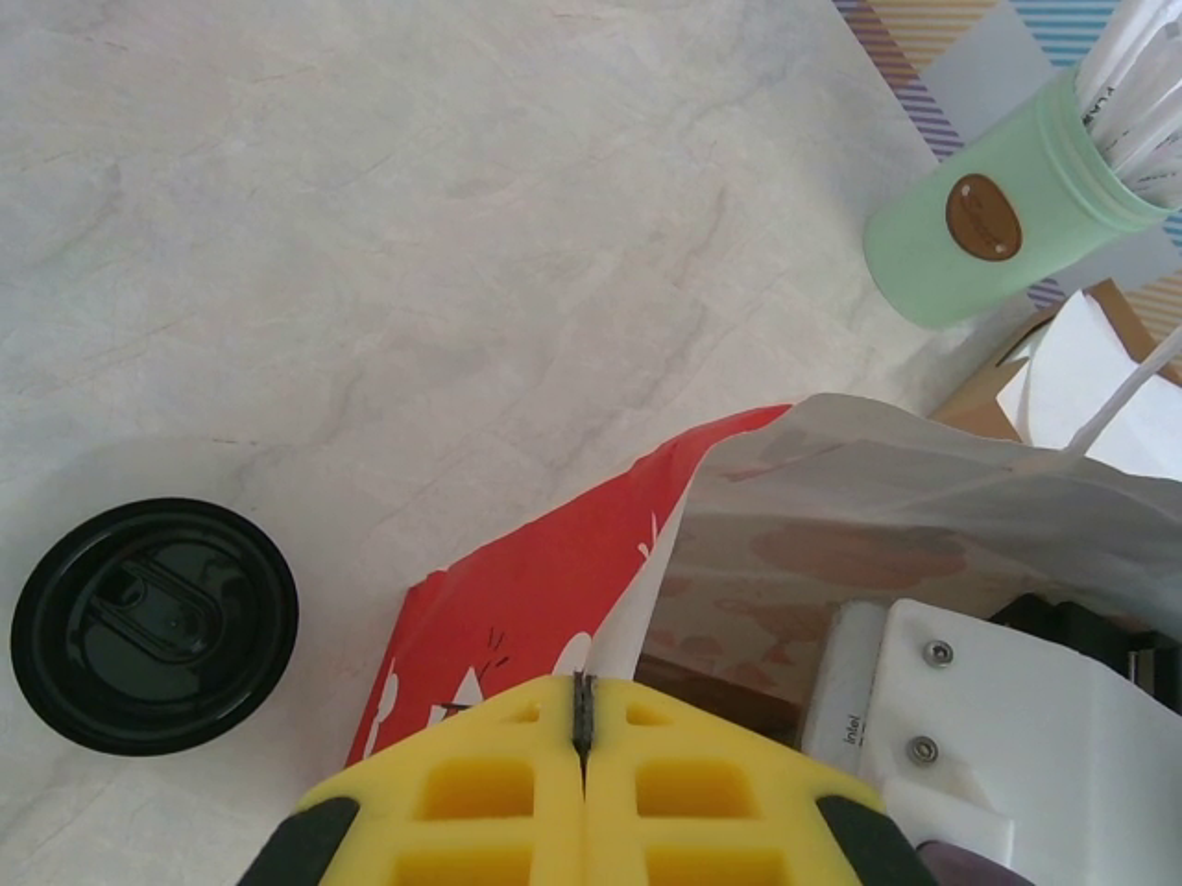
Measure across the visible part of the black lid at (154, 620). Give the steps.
Actual size ≈ 8.9 cm
Edges: (154, 501), (154, 754)
Size in pixels = 754 - 501 = 253 px
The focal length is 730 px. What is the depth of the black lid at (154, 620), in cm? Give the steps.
Depth = focal length * actual size / size in pixels = 730 * 8.9 / 253 = 25.7 cm
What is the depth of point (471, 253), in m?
0.394
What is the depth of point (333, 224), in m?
0.366
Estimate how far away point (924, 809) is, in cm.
13.0
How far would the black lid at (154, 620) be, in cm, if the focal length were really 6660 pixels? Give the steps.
Depth = focal length * actual size / size in pixels = 6660 * 8.9 / 253 = 234.3 cm
